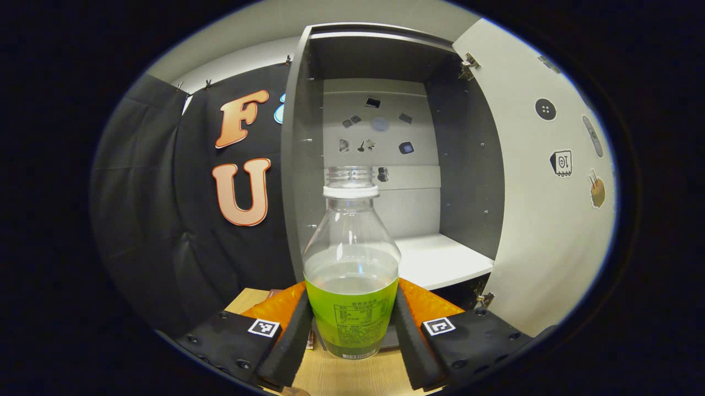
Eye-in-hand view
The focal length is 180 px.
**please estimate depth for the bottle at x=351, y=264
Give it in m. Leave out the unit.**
0.088

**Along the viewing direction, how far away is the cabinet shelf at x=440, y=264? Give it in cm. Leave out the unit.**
28.9

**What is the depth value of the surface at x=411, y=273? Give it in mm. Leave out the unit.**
273

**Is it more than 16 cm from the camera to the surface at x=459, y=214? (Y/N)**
Y.

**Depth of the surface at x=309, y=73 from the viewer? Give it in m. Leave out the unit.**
0.253

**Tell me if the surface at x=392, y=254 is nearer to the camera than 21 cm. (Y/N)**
Y.

